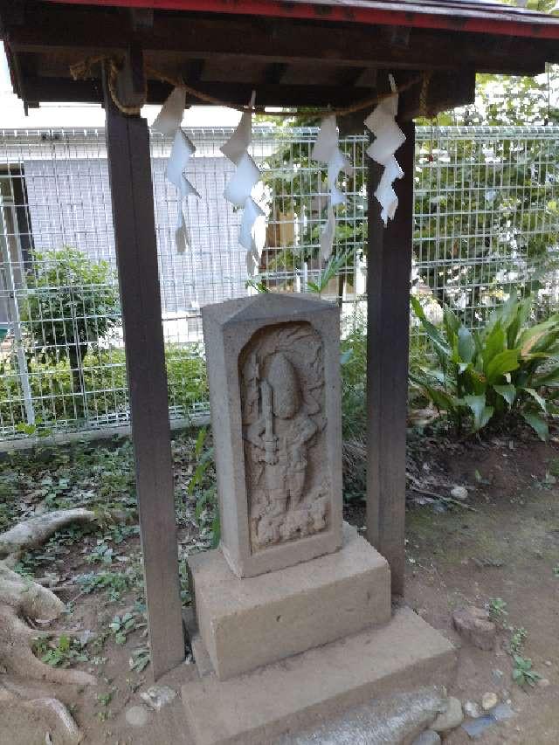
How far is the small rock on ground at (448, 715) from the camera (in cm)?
218.9
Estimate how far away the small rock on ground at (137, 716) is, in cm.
222.7
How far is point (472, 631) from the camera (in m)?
2.541
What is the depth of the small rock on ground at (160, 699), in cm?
231.1
